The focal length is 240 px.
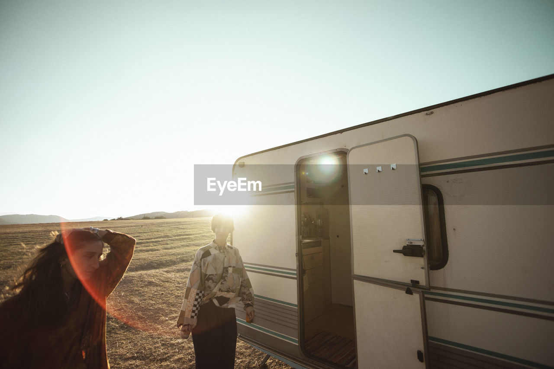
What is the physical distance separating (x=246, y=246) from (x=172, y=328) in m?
2.66

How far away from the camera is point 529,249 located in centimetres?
192

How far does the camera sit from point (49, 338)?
4.90ft

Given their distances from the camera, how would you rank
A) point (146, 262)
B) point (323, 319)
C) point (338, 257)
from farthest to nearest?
point (146, 262) → point (338, 257) → point (323, 319)

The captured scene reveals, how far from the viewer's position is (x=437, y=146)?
241 centimetres

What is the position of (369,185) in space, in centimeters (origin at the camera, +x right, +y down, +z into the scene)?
(104, 1, 268)

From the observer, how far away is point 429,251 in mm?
2414

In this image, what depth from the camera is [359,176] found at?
2.78m

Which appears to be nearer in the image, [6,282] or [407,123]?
[407,123]

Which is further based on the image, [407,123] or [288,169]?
[288,169]

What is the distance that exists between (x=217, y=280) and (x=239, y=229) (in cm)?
166

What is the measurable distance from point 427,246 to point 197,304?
2.38 metres

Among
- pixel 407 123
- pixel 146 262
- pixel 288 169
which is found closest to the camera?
pixel 407 123

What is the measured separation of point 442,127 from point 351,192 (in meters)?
1.11

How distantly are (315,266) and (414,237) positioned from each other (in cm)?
321

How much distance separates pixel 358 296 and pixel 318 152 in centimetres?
187

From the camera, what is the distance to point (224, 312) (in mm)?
2572

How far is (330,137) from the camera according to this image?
3297 mm

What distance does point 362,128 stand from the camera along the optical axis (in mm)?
2979

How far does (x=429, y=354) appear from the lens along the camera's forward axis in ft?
6.97

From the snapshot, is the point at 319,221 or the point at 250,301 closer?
the point at 250,301

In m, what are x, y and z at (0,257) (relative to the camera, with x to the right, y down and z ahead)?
(-12.64, 3.34, 10.95)

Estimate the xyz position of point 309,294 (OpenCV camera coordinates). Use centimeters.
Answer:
(66, 223, 484)
